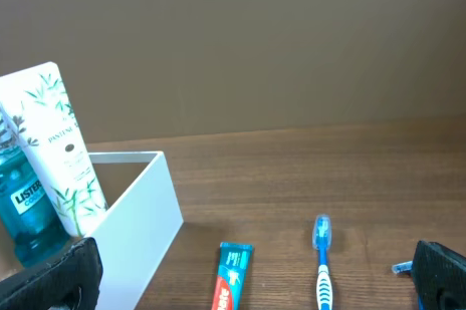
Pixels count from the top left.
Q: Turned upside down by a half turn, would the image show the box at (138, 230) in its left half?
A: no
Q: Using the usual image convention with the origin at the top-left corner, which has a smaller row index: the toothpaste tube or the blue mouthwash bottle at (3, 176)?
A: the blue mouthwash bottle
Q: To keep clear of the blue mouthwash bottle at (3, 176), which way should the gripper head, left or right, from the camera's view?
A: right
Q: Sorting the toothpaste tube and the blue mouthwash bottle at (3, 176) by pixel row counted from the top, smallest first, which ends up first in the list: the toothpaste tube or the blue mouthwash bottle at (3, 176)?
A: the blue mouthwash bottle
Q: Compared with the spot now at the image centre, does the box at (138, 230) slip out of the picture earlier or later when the camera turns right?
A: earlier
